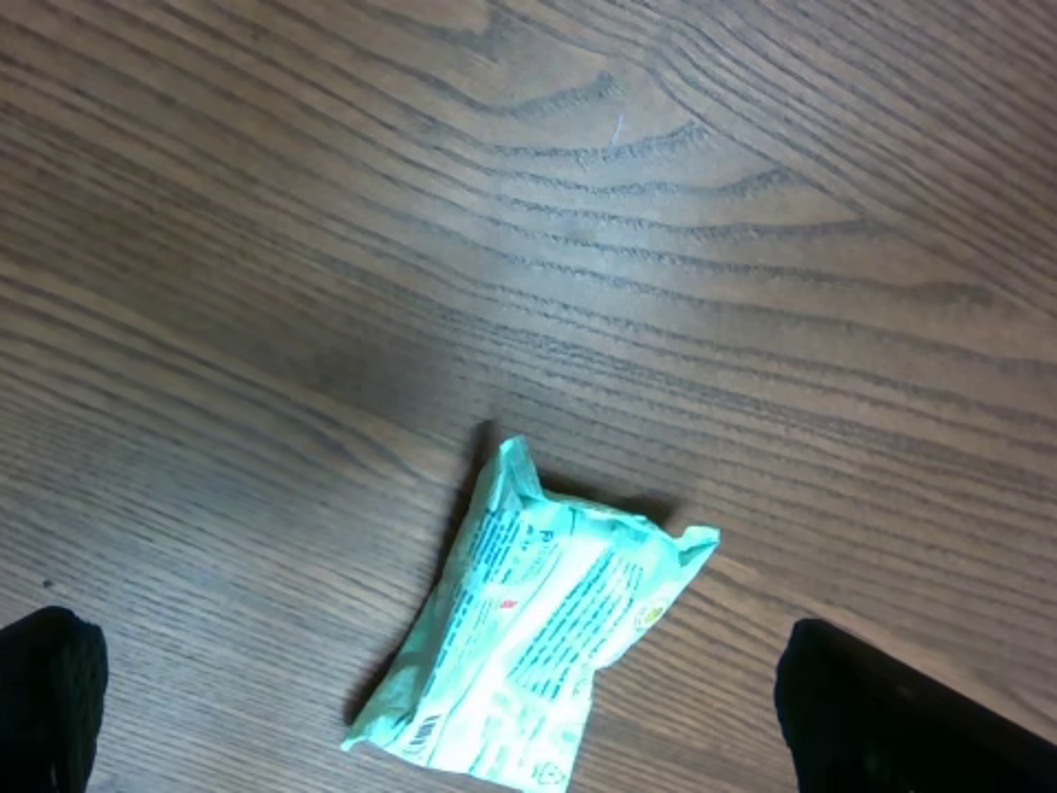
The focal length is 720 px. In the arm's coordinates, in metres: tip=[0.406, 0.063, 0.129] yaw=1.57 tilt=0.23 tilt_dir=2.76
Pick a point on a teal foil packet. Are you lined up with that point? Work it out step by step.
Teal foil packet: at (567, 576)
Going straight down, the gripper lands at: (394, 402)
Error right in the image ≈ 0.050 m
Error up in the image ≈ -0.046 m
Image right, in the arm's axes = (cos(yaw), sin(yaw)) = (cos(1.57), sin(1.57)) = (0.001, 1.000)
Image up, in the arm's axes = (-sin(yaw), cos(yaw)) = (-1.000, 0.001)
Move = error right × image right + error up × image up = 0.050 × (0.001, 1.000) + (-0.046) × (-1.000, 0.001) = (0.046, 0.050) m
Target = tip + move = (0.406, 0.063) + (0.046, 0.050) = (0.452, 0.113) m
Length of the move = √(0.046² + 0.050²) = 0.068 m
Lined up (within 0.02 m)? 0.068 ≥ 0.02, so no
